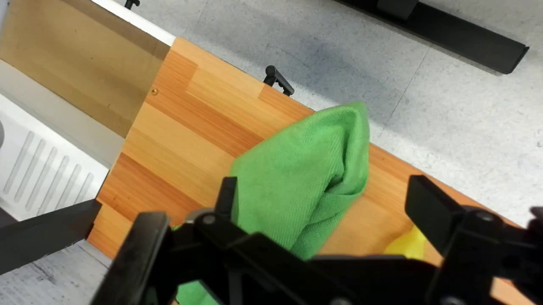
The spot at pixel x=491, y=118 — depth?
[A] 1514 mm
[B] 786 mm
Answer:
B
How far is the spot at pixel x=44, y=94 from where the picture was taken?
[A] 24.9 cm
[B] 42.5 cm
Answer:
B
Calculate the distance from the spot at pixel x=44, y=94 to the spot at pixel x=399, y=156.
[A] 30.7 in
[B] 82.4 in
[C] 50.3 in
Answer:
A
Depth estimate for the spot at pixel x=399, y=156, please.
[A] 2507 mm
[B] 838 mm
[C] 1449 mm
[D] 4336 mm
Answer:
B
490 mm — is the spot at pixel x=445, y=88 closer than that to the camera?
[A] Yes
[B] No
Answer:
B
